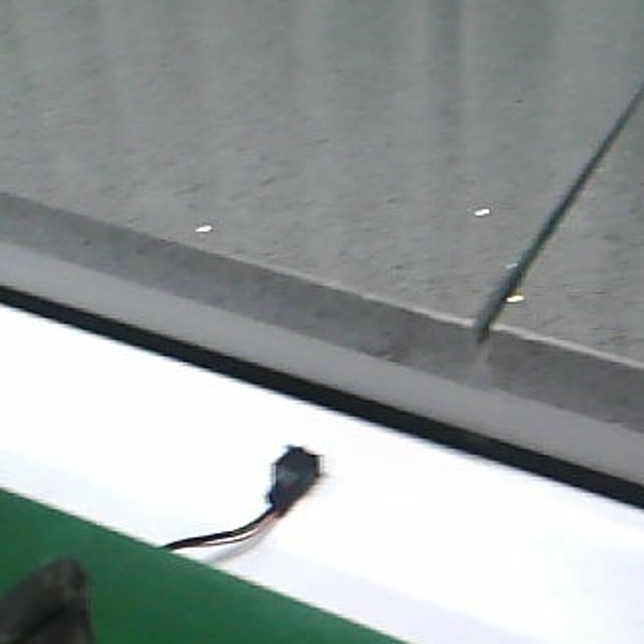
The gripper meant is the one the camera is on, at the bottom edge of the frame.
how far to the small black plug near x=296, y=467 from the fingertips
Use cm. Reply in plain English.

It's 40.7 cm.

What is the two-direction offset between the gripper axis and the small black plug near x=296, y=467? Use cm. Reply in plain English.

Move 5.8 cm to the left and 16.7 cm down.

